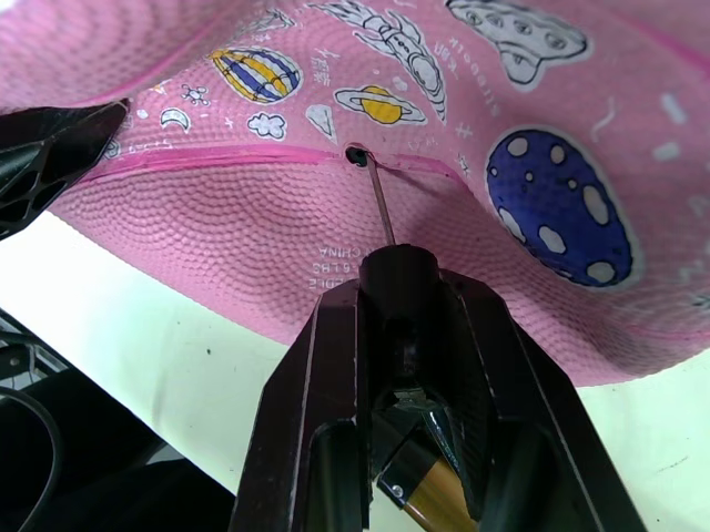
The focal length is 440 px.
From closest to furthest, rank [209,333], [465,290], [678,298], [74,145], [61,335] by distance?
[678,298] < [465,290] < [74,145] < [209,333] < [61,335]

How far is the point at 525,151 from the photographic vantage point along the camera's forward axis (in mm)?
63

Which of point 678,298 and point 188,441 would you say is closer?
point 678,298

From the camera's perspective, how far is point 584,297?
0.239ft

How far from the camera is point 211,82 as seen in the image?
103 mm

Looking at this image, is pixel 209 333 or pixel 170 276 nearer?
pixel 170 276

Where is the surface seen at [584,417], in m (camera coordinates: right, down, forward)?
(0.032, 0.022, 0.061)

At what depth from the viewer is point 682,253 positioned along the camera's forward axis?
5.4 centimetres

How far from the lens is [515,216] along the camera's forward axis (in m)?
0.069

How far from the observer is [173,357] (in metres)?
0.279

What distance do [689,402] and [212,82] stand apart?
17.8 centimetres

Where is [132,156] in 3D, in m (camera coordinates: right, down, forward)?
(-0.060, -0.028, 0.116)

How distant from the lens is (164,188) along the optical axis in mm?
117

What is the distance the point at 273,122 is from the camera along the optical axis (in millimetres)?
107

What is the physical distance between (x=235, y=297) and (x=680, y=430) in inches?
6.14

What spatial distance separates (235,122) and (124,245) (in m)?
0.051

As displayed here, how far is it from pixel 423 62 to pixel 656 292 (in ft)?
0.160
